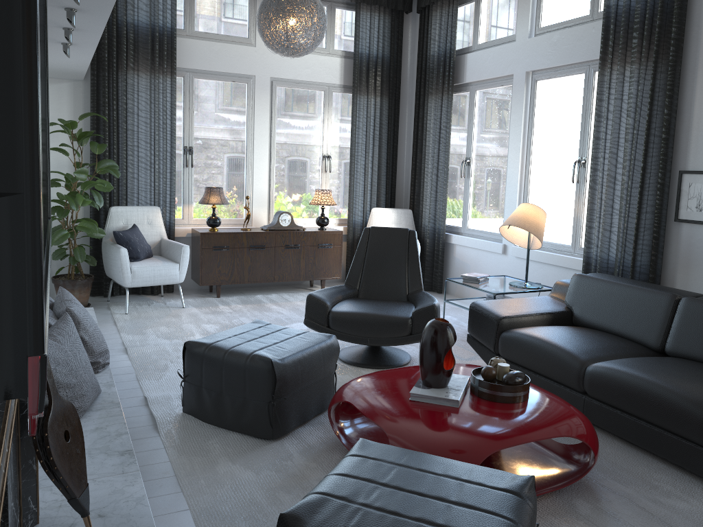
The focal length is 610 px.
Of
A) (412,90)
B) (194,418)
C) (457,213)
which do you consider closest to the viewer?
(194,418)

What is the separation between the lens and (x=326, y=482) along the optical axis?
1.64 metres

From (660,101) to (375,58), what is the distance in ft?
10.3

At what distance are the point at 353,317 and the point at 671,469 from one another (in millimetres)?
1789

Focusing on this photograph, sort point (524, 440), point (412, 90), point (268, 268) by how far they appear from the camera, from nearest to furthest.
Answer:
point (524, 440)
point (268, 268)
point (412, 90)

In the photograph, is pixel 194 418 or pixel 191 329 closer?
pixel 194 418

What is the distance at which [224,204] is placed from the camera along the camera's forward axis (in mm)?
5455

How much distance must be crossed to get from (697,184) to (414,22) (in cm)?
379

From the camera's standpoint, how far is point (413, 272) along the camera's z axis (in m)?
4.13

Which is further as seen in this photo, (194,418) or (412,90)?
(412,90)

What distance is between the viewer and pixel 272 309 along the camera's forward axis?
17.0ft

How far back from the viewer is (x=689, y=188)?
12.5 ft

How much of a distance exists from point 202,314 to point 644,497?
11.4ft

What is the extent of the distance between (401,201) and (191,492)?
4900 millimetres

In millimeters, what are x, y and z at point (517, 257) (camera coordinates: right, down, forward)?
(1434, 160, 5239)

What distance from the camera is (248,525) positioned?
2057 millimetres

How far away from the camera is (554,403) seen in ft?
8.14

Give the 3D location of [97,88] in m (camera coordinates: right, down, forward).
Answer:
(-2.19, -1.30, 5.23)

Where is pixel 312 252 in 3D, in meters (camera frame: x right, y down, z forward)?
(-0.37, 0.13, 5.88)

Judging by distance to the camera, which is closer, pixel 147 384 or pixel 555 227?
pixel 147 384

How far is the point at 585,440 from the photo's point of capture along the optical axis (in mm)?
2291

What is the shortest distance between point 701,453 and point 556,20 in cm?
359

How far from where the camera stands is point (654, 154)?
397 centimetres
